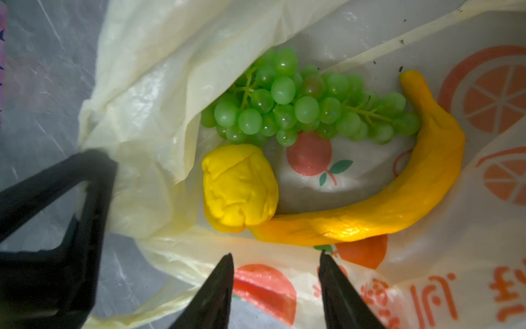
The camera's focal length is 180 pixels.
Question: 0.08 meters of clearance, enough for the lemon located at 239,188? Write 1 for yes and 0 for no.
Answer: 1

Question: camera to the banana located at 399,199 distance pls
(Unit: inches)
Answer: 5.3 inches.

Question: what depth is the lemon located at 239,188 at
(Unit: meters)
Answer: 0.133 meters.

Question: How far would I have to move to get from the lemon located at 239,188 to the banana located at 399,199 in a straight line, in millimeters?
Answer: 116 millimeters.

